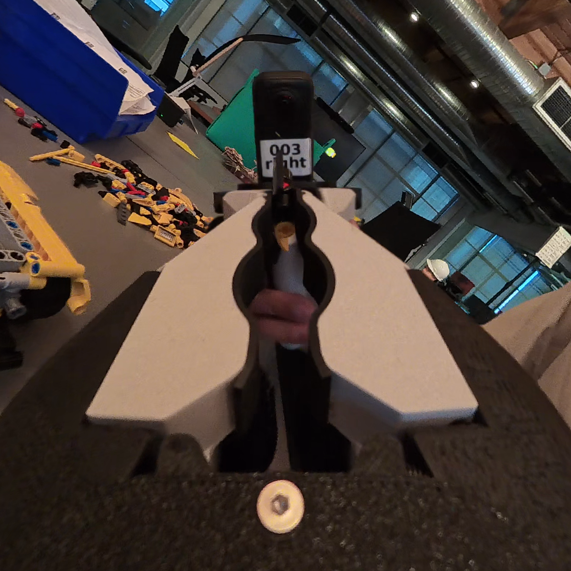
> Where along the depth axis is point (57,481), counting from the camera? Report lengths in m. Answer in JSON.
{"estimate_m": 0.061}
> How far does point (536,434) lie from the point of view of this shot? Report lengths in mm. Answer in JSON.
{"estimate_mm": 65}
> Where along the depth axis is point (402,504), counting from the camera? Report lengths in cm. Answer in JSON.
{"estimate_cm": 5.4}
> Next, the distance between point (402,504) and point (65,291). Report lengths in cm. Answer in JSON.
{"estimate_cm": 20.2}
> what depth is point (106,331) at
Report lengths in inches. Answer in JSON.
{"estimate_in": 3.2}
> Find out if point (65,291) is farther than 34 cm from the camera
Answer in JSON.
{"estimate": false}
